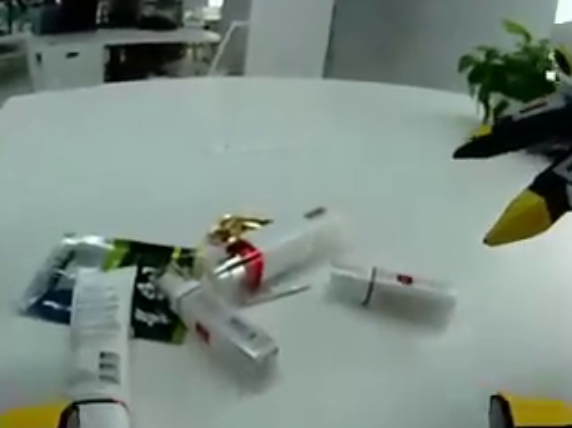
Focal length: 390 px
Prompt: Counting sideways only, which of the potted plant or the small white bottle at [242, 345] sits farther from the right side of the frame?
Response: the small white bottle

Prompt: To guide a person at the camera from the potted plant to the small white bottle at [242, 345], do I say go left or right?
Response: left

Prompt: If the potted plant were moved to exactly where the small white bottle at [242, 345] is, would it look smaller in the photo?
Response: no

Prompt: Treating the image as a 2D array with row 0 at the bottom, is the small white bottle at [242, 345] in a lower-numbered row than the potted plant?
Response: yes

